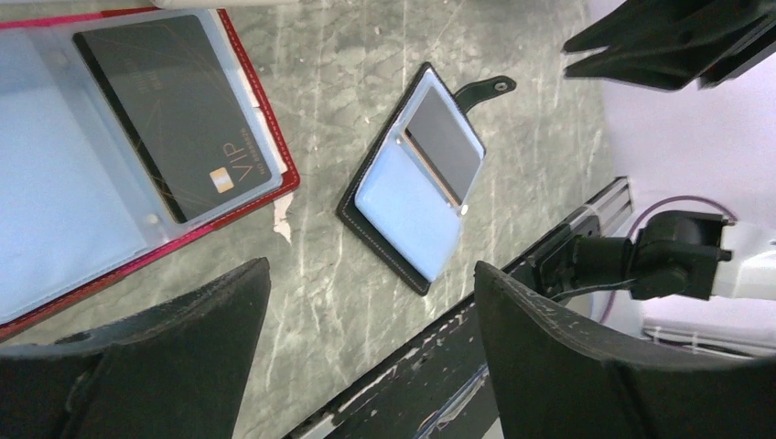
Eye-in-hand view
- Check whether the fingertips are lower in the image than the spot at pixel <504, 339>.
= no
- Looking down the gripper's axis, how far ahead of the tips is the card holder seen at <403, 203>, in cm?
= 11.0
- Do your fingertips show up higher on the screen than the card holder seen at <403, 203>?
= no
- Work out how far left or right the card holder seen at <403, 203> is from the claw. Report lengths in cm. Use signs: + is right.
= +1.7
